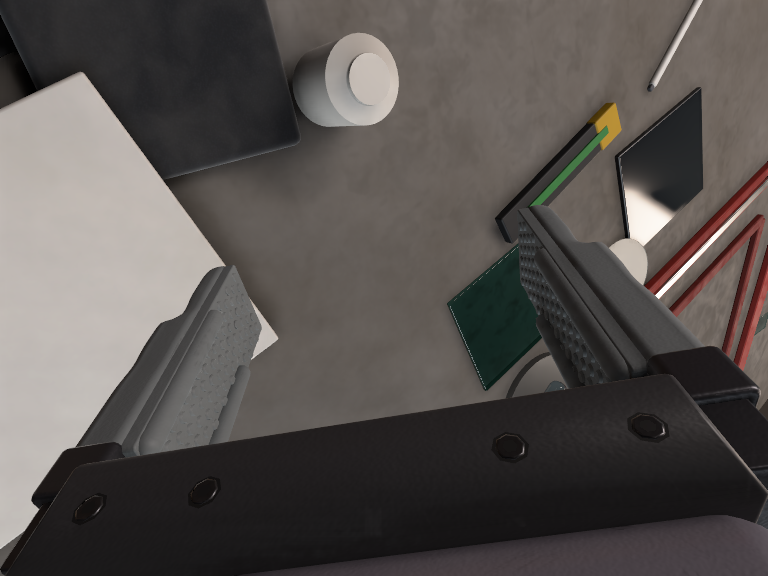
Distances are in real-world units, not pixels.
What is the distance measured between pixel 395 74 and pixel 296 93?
10.2 centimetres

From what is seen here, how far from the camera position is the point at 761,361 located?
1.523 metres

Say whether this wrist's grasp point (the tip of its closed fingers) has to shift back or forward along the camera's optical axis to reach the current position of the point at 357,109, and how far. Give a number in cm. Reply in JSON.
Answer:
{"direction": "forward", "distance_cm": 24.4}

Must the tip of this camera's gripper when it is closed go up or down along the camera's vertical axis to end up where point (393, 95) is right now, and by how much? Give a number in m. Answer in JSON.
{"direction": "up", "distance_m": 0.176}

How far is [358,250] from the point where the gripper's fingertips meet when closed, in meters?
0.392

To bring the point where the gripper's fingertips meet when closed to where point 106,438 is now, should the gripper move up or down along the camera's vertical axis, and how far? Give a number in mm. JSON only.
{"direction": "down", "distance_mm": 36}

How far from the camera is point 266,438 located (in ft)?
0.226

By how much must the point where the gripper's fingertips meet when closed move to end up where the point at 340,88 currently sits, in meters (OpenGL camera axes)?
(-0.036, 0.168, -0.231)

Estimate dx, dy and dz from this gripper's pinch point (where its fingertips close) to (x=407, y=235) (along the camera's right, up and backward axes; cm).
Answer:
(3.2, 6.3, -42.2)

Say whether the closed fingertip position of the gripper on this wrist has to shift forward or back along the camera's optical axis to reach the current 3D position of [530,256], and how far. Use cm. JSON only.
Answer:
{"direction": "back", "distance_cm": 1.8}

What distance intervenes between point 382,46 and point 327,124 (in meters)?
0.092

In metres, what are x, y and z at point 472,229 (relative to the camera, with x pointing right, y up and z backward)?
(0.127, 0.084, -0.633)

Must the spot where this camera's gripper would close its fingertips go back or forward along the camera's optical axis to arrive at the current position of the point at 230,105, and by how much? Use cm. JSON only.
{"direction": "forward", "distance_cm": 25.1}

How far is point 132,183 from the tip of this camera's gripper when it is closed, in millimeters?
320

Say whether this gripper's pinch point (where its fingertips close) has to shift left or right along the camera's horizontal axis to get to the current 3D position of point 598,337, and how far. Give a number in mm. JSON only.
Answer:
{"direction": "right", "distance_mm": 44}

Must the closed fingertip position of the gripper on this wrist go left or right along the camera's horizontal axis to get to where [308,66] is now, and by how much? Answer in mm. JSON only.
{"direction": "left", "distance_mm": 69}

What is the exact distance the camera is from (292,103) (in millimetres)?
437

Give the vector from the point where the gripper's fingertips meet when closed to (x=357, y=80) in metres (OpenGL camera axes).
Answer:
(-0.022, 0.175, -0.230)

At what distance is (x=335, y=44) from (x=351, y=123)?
0.065 meters

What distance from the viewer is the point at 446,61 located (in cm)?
53.4
